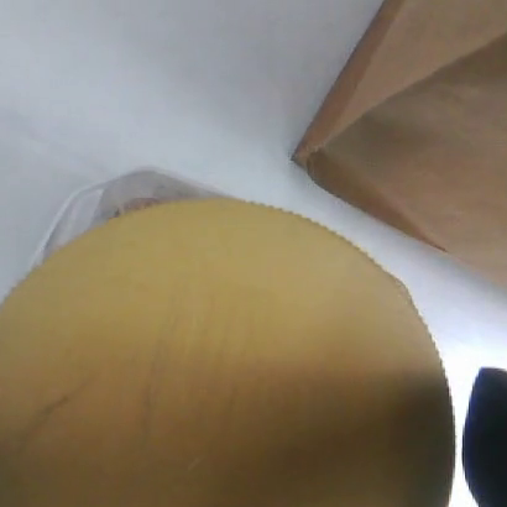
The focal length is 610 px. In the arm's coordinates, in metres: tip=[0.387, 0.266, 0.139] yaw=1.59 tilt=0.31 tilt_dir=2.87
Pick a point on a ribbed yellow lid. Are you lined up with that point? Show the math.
Ribbed yellow lid: pixel (202, 409)
Spot straight below the gripper: (214, 443)
Error right in the picture ~ -0.004 m
Error up in the picture ~ 0.009 m
Picture right, in the arm's axes = (cos(yaw), sin(yaw)) = (cos(1.59), sin(1.59)) = (-0.019, 1.000)
Picture up, in the arm's axes = (-sin(yaw), cos(yaw)) = (-1.000, -0.019)
Move = error right * picture right + error up * picture up = -0.004 * (-0.019, 1.000) + 0.009 * (-1.000, -0.019) = (-0.009, -0.004) m
New position = tip + move = (0.387, 0.266) + (-0.009, -0.004) = (0.378, 0.262) m
Distance to move = sqrt((-0.009)**2 + (-0.004)**2) = 0.010 m
Lined up (within 0.02 m)? 0.010 < 0.02, so yes
